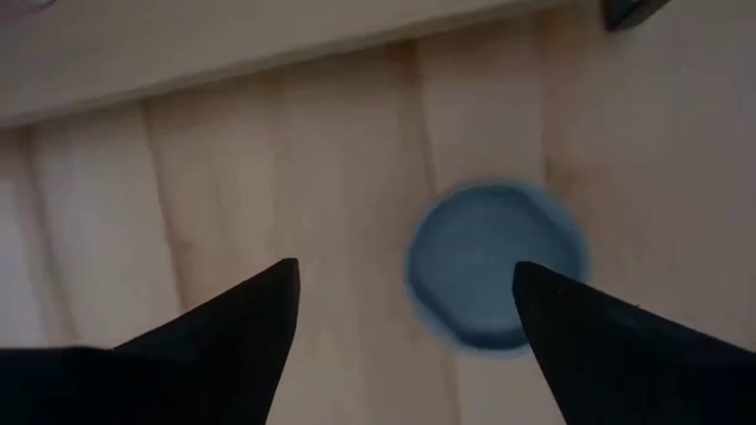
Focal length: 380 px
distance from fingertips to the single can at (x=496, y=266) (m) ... 0.054
